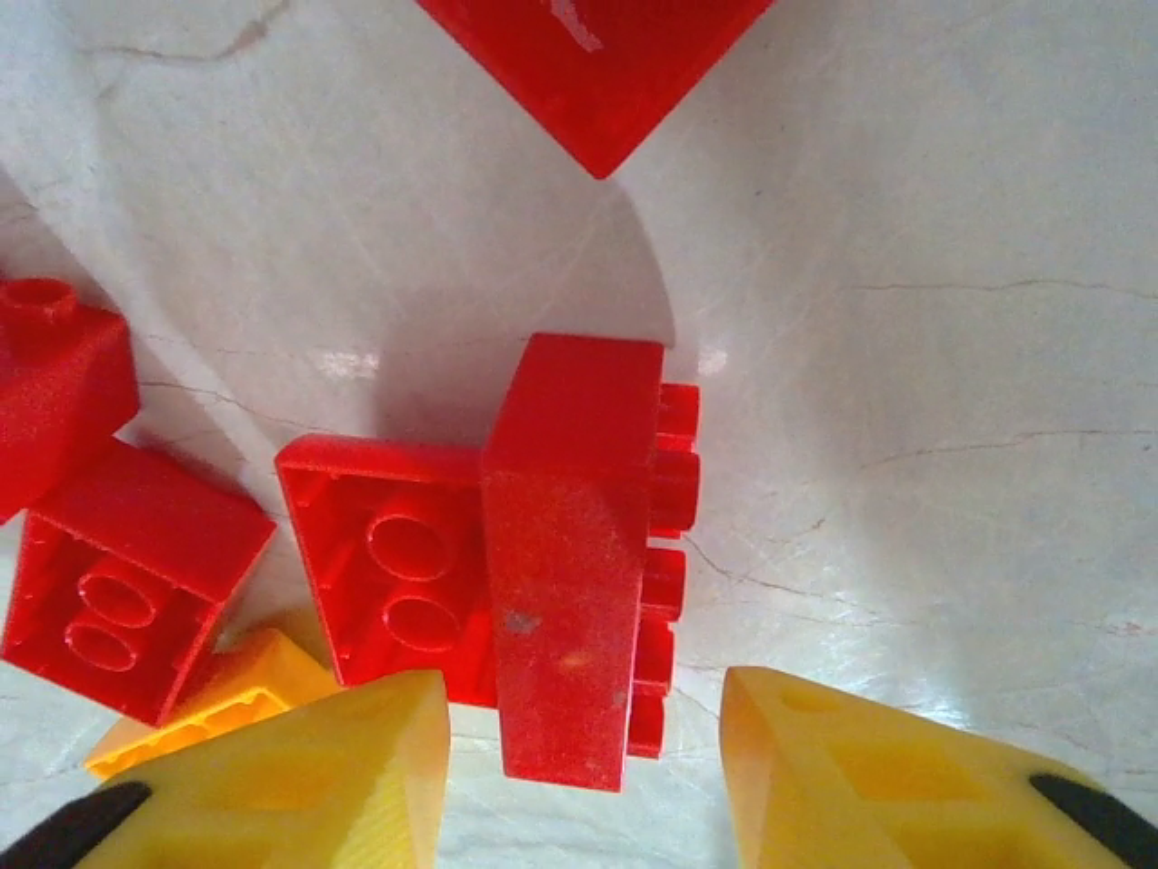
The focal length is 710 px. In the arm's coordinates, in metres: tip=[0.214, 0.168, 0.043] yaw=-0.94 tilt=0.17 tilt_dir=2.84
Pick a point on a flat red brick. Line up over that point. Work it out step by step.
Flat red brick: pixel (389, 580)
Going straight down, the gripper lands at: (583, 694)
Offset right in the picture ≈ -0.031 m
Offset up in the picture ≈ 0.003 m
Picture right, in the arm's axes = (cos(yaw), sin(yaw)) = (cos(-0.94), sin(-0.94)) = (0.590, -0.808)
Picture up, in the arm's axes = (-sin(yaw), cos(yaw)) = (0.808, 0.590)
Move = offset right * picture right + offset up * picture up = -0.031 * (0.590, -0.808) + 0.003 * (0.808, 0.590) = (-0.016, 0.027) m
Target = tip + move = (0.214, 0.168) + (-0.016, 0.027) = (0.198, 0.195) m
Length of the move = sqrt((-0.016)^2 + 0.027^2) = 0.031 m
Lined up before moving (within 0.02 m)? 0.031 >= 0.02, so no
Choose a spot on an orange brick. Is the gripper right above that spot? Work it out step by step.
Orange brick: pixel (208, 706)
Going straight down, the gripper lands at: (583, 694)
Offset right in the picture ≈ -0.072 m
Offset up in the picture ≈ -0.032 m
Picture right, in the arm's axes = (cos(yaw), sin(yaw)) = (cos(-0.94), sin(-0.94)) = (0.590, -0.808)
Picture up, in the arm's axes = (-sin(yaw), cos(yaw)) = (0.808, 0.590)
Move = offset right * picture right + offset up * picture up = -0.072 * (0.590, -0.808) + (-0.032) * (0.808, 0.590) = (-0.068, 0.039) m
Target = tip + move = (0.214, 0.168) + (-0.068, 0.039) = (0.146, 0.207) m
Length of the move = sqrt((-0.068)^2 + 0.039^2) = 0.078 m
Lined up (within 0.02 m)? 0.078 >= 0.02, so no
